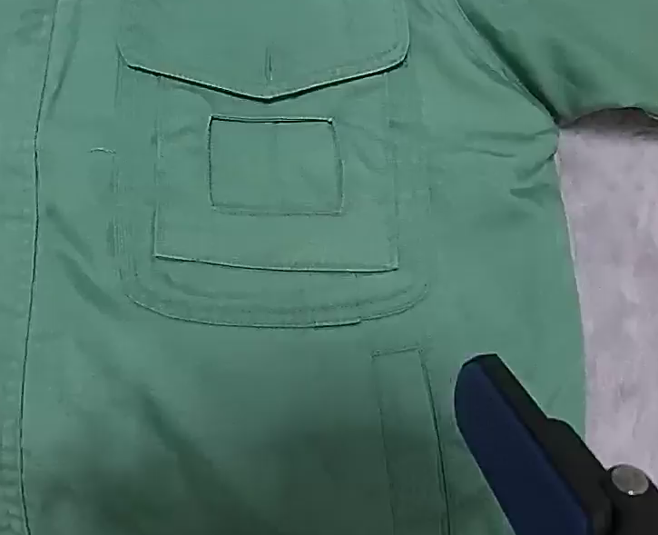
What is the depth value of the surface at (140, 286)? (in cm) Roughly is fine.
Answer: Somewhere near 22 cm.
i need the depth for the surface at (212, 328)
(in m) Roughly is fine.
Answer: About 0.22 m from the camera.
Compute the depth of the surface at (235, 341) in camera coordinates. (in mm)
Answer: The surface at (235, 341) sits about 218 mm away.
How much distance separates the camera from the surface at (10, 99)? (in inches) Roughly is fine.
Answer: About 9 in from the camera.
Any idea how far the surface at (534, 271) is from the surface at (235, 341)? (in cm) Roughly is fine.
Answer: They're about 13 cm apart.
